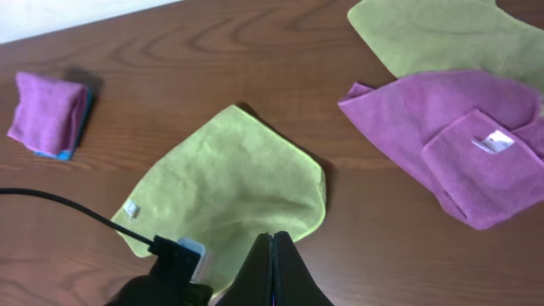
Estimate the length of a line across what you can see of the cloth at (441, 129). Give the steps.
Physical size ≈ 16.1 cm
Edges: (441, 72), (441, 205)
Apparent size = 205 - 72 = 133 px
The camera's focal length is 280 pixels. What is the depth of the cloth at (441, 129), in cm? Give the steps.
Depth = focal length * physical size / apparent size = 280 * 16.1 / 133 = 33.9 cm
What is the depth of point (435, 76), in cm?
33.9
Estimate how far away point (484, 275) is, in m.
0.313
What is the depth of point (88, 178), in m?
0.554
